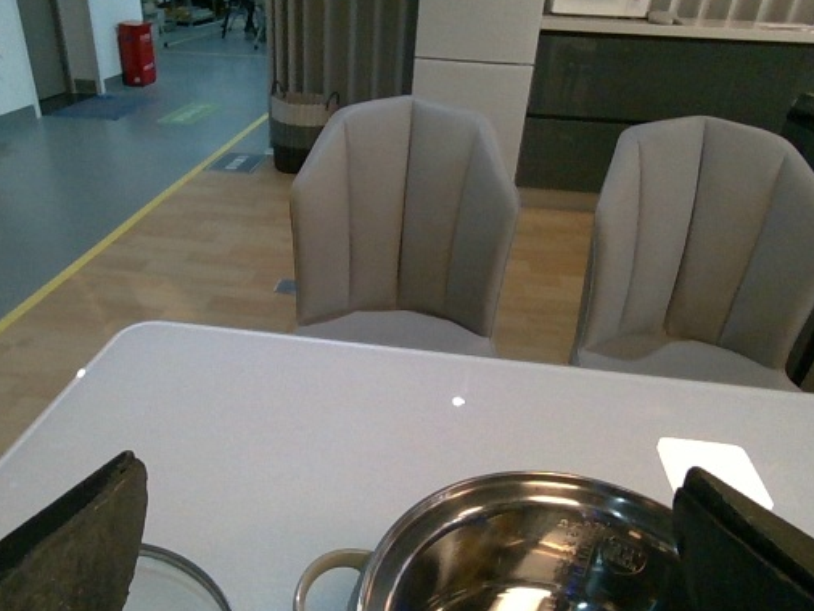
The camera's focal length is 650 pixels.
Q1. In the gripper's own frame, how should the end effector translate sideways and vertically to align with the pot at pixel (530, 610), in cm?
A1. You'd move 11.1 cm right and 29.4 cm down.

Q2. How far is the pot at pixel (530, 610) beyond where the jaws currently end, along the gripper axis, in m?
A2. 0.202 m ahead.

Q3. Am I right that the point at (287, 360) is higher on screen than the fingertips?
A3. Yes.

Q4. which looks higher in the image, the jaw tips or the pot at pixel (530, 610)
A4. The jaw tips are higher in the image.

